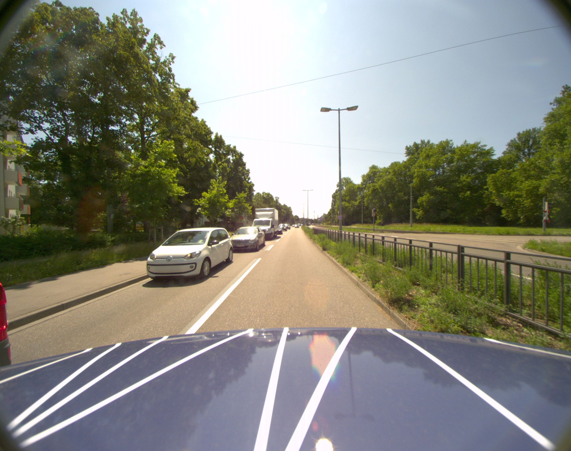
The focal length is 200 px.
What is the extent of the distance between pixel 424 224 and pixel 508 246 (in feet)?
126

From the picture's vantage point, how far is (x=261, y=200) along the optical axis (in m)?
63.6

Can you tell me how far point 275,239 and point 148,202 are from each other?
505 inches

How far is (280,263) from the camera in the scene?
8514 mm

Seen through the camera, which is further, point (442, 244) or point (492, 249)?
point (442, 244)

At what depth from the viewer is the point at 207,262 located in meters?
5.98

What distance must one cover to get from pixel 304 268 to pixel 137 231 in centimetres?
1468

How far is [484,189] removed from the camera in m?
45.4

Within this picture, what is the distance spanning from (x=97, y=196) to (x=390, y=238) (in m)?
23.1

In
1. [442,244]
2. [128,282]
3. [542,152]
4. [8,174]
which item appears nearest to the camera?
[128,282]

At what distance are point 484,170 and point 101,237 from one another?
74287mm

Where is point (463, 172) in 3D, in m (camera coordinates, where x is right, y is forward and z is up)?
(44.25, 50.08, 13.79)

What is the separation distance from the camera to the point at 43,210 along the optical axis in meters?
41.8

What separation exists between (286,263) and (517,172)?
49.6m

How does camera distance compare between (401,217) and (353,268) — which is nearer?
(353,268)

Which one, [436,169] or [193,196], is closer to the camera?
[193,196]

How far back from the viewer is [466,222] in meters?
53.7

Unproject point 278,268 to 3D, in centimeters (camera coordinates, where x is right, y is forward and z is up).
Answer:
(-31, 758, -152)

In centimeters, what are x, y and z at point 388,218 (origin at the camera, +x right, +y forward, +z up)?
(3265, 6440, 291)

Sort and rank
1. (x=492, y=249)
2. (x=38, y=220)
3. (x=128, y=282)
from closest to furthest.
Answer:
(x=128, y=282)
(x=492, y=249)
(x=38, y=220)

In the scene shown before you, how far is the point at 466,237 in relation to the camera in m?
18.8

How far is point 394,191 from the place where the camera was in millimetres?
62388

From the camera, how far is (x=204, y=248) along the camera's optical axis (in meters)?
6.11
